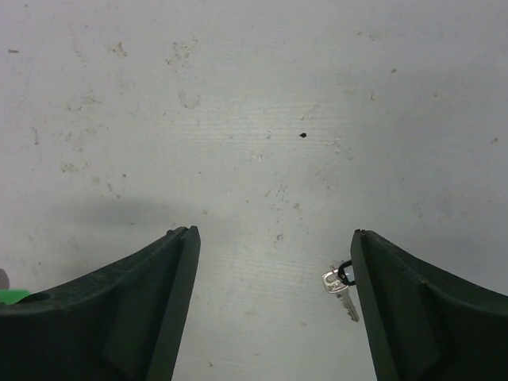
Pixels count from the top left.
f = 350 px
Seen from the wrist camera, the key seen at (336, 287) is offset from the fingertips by 6 cm right.
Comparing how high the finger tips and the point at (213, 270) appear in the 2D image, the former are higher.
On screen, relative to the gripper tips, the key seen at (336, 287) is lower.
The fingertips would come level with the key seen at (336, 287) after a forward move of 6 cm.
